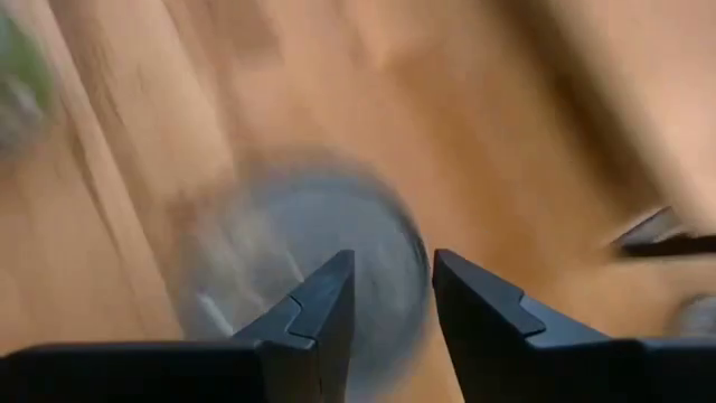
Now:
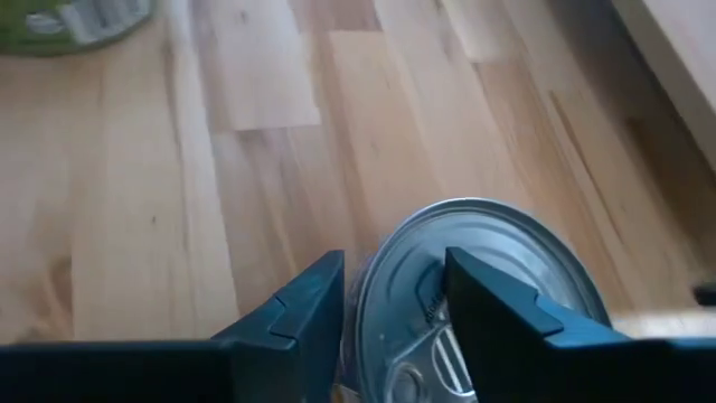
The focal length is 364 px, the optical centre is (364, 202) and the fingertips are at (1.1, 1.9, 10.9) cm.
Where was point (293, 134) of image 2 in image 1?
[212, 190]
